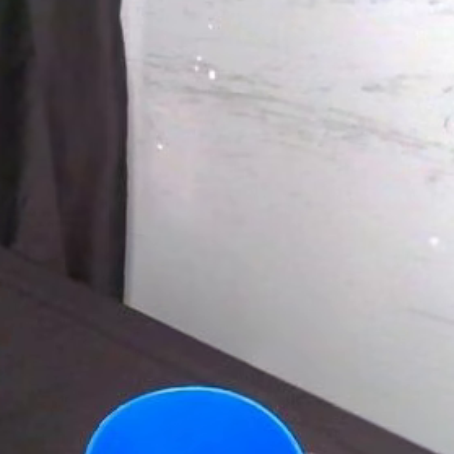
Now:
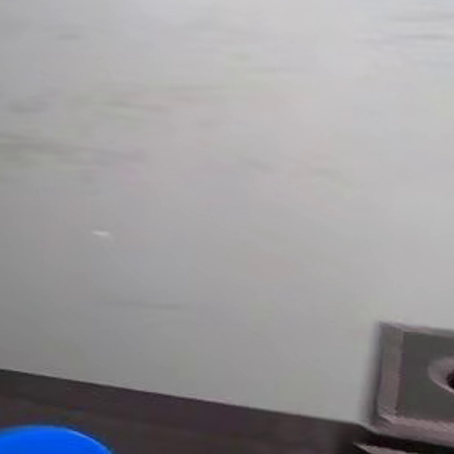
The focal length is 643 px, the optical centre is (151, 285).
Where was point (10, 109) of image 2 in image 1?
[361, 87]
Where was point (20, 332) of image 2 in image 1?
[314, 317]
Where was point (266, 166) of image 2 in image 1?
out of view
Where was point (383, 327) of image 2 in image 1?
out of view
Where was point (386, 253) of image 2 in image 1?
out of view
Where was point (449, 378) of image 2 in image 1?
out of view
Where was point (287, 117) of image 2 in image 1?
out of view
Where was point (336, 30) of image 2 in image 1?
out of view
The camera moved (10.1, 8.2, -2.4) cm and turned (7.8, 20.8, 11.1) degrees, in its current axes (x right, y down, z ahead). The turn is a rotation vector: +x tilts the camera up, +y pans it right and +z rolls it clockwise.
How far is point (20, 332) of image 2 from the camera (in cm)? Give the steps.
Match in image 1: (314, 317)
Lens distortion: small
With the camera's turn undone = (314, 317) rotated by (-7.8, -20.8, -11.1) degrees = (90, 395)
Disparity in x = 90 - 20 = 70 px
Pixels from centre = 90 - 151 = -61 px
Depth = (focal length * move right - pixels from centre * move ahead) / disparity = (643 * 10.1 - (-61) * (-2.4)) / 70 = (6494.3 - 146.4) / 70 = 6347.9 / 70 = 90.7 cm
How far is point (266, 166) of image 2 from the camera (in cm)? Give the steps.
Match in image 1: out of view, so can't triangulate
Depth by eye ~ 71.5 cm
